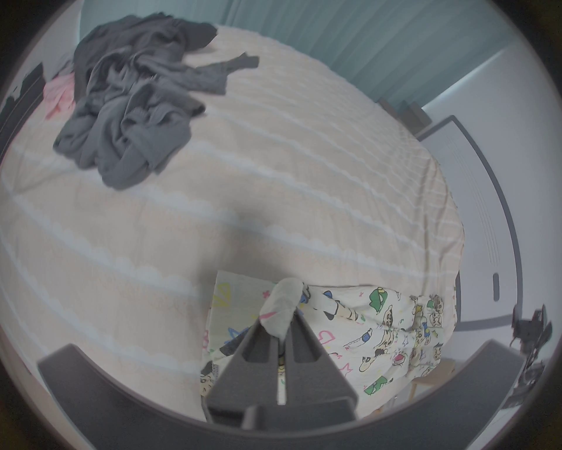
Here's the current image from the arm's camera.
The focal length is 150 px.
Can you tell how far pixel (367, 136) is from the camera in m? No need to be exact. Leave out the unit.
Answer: 0.40
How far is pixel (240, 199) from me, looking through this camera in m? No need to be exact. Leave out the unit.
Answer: 0.17
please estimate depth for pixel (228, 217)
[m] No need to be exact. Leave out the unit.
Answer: 0.16
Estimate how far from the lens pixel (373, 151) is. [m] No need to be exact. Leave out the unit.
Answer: 0.37
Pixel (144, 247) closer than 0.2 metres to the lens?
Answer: Yes
